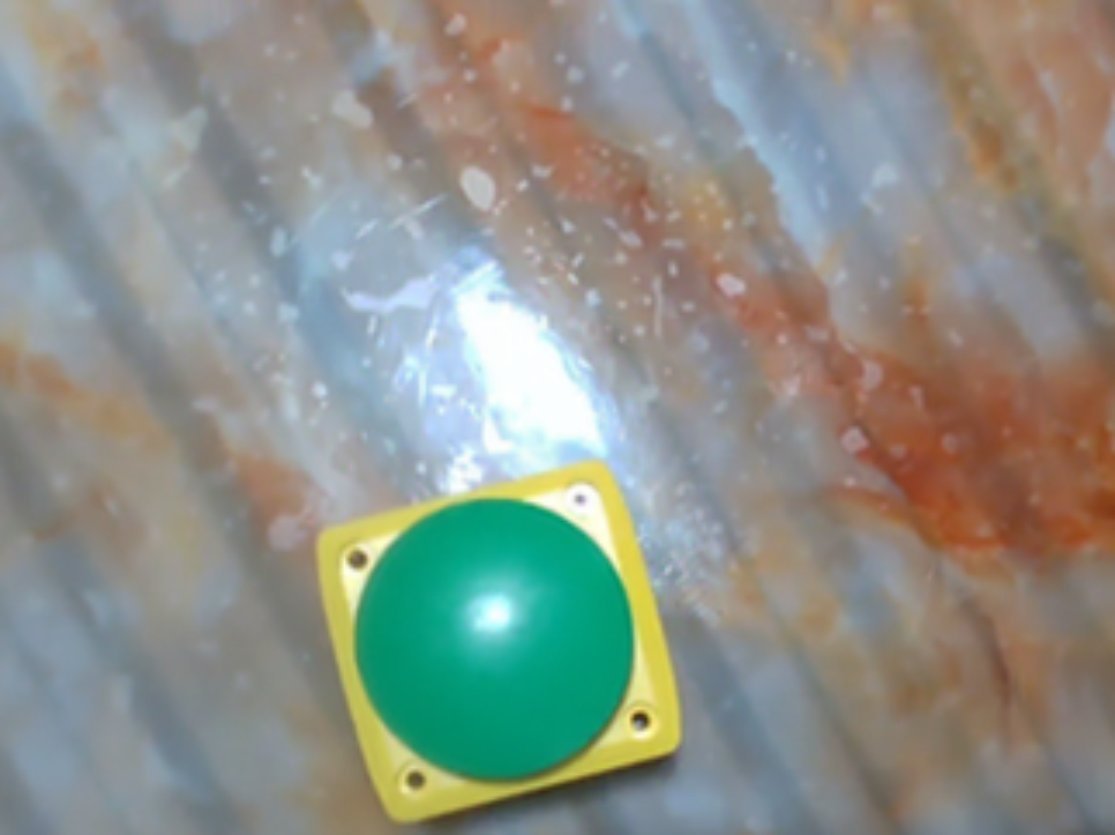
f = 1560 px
In reality, the button is 5.8 cm wide.
The button appears at a camera distance of 33.0 cm.
